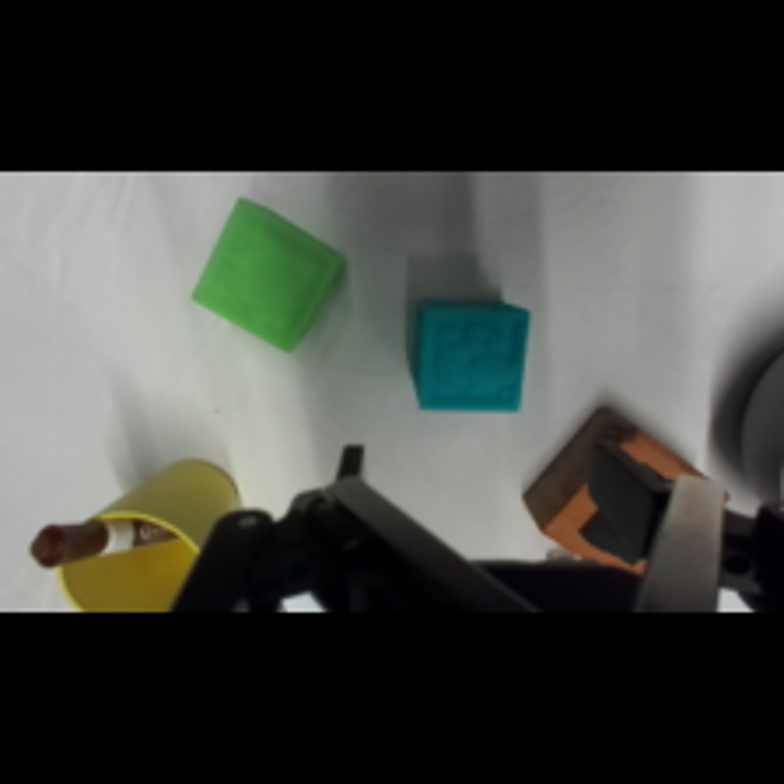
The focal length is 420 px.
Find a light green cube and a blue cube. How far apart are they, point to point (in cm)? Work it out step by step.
Light green cube: pixel (271, 278), depth ≈ 21.0 cm
Blue cube: pixel (470, 358), depth ≈ 22.6 cm
Gap in the image plane ≈ 10.9 cm
Depth gap = 22.6 − 21.0 = 1.6 cm
Straight-line distance = √(gap in the image plane² + depth gap²) = √(10.9² + 1.6²) = 11.0 cm
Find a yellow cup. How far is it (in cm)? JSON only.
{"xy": [187, 498], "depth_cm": 24.4}
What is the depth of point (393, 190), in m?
0.25
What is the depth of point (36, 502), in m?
0.30
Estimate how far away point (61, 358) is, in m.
0.27
